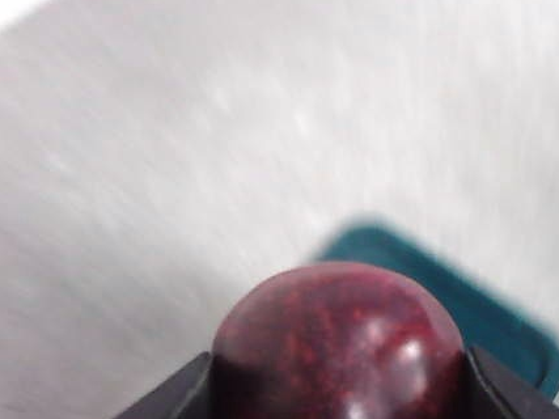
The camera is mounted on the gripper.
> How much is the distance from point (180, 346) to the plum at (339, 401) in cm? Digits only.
27.7
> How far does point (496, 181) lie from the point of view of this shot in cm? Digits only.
42.3
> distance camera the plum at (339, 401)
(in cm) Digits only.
10.3
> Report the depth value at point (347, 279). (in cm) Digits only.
11.8
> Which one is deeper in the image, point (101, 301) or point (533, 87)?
point (533, 87)
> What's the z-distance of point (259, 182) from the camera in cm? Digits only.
43.3
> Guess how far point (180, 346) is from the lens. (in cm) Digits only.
36.6
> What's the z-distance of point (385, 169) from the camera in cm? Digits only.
43.5
